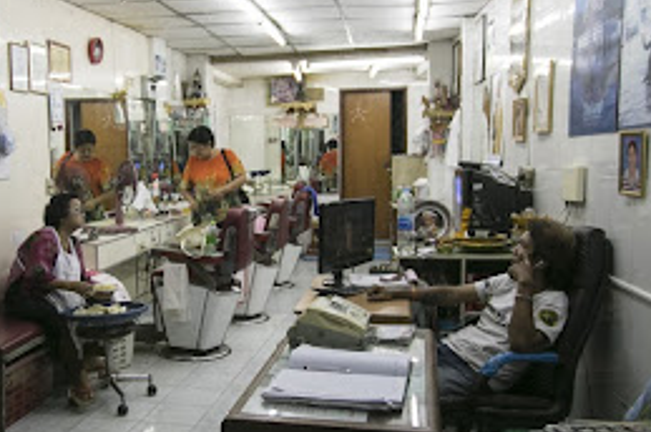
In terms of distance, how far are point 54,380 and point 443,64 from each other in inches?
264

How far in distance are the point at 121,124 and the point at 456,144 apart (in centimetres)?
421

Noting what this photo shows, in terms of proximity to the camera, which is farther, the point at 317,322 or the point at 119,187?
the point at 119,187

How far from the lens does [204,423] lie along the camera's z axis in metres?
4.04

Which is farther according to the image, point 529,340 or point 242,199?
point 242,199

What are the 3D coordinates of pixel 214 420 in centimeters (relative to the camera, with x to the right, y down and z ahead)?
(-71, 128, 407)

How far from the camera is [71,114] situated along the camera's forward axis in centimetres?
576

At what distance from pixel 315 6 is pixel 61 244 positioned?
3651 mm

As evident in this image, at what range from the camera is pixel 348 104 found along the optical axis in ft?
37.3

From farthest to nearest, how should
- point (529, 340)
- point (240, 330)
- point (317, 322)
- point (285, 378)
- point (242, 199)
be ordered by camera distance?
point (242, 199) > point (240, 330) > point (529, 340) > point (317, 322) > point (285, 378)

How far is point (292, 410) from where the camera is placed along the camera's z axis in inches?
73.1

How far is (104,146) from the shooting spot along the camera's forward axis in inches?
250

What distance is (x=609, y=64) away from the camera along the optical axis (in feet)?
11.9

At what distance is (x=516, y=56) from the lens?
565 cm

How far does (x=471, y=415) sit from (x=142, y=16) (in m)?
5.25

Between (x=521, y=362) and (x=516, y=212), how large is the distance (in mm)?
2225

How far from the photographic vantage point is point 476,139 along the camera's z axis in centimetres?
781

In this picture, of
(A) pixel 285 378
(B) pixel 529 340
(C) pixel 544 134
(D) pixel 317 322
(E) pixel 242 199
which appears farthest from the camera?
(E) pixel 242 199

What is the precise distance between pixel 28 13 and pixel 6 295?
2289 millimetres

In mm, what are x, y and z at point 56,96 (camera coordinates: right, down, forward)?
(-2360, -1038, 5501)

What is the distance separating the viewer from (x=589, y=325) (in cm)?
319

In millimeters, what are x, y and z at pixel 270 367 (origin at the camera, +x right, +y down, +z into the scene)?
(-199, 508, 2206)

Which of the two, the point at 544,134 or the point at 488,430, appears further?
the point at 544,134
